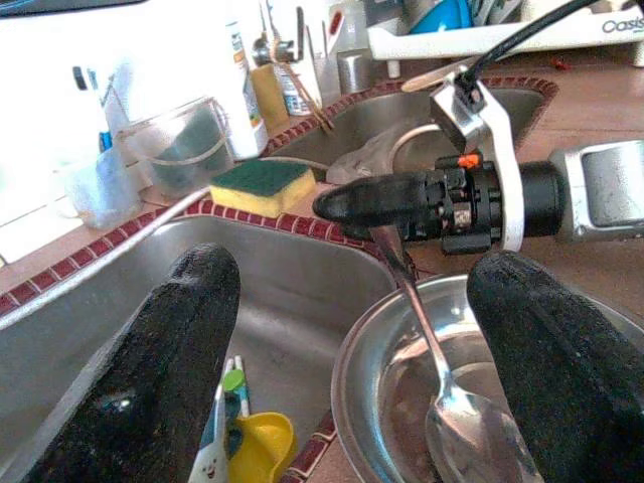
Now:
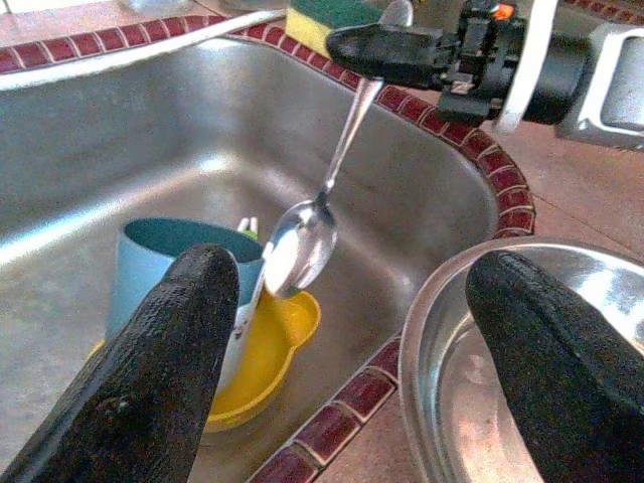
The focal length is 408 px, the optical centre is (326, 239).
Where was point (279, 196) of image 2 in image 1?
[256, 328]
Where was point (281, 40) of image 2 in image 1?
[213, 209]
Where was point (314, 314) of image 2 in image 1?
[287, 429]
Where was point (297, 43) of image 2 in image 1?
[224, 208]
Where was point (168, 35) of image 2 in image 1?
[126, 236]
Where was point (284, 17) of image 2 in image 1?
[209, 192]
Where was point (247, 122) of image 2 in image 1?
hidden
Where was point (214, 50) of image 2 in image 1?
[167, 233]
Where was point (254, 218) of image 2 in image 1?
[237, 357]
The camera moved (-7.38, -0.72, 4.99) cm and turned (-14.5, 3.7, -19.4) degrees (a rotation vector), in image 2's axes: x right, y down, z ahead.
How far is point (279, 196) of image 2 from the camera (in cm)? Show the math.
Match in image 1: (256, 328)
Lens distortion: small
With the camera's turn undone = (256, 328) rotated by (14.5, -3.7, 19.4) degrees = (222, 193)
Disparity in x = 222 - 279 = -57 px
Pixels from centre = 222 - 326 = -104 px
Depth = (focal length · move right - pixels from centre · move ahead) / disparity = (408 · (-7.38) - (-104) · 4.99) / (-57) = (-3011.04 - (-518.96)) / (-57) = -2492.08 / (-57) = 43.7 cm
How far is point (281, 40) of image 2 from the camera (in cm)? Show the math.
Match in image 1: (213, 209)
Lens distortion: small
With the camera's turn undone = (213, 209) rotated by (14.5, -3.7, 19.4) degrees = (212, 56)
Disparity in x = 212 - 281 = -69 px
Pixels from centre = 212 - 326 = -114 px
Depth = (focal length · move right - pixels from centre · move ahead) / disparity = (408 · (-7.38) - (-114) · 4.99) / (-69) = (-3011.04 - (-568.86)) / (-69) = -2442.18 / (-69) = 35.4 cm
